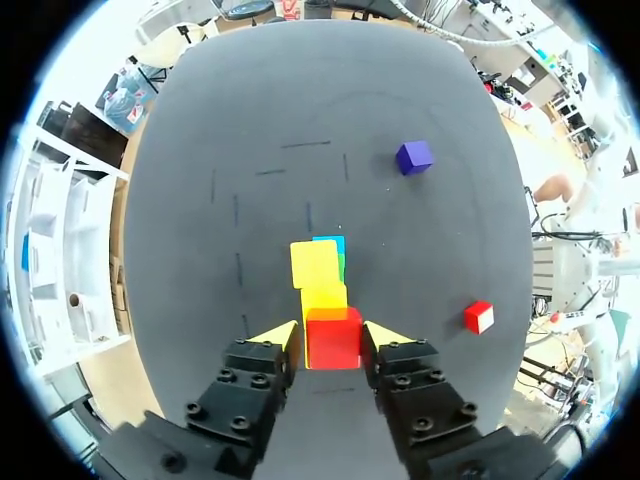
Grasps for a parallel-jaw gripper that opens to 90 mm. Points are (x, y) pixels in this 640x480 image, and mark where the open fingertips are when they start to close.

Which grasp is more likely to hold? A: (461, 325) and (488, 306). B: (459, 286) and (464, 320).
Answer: A

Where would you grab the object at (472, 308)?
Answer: [[455, 329], [492, 300]]

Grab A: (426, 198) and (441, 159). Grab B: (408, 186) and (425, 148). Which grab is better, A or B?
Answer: B

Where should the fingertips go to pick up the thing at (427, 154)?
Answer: [[396, 137], [421, 189]]

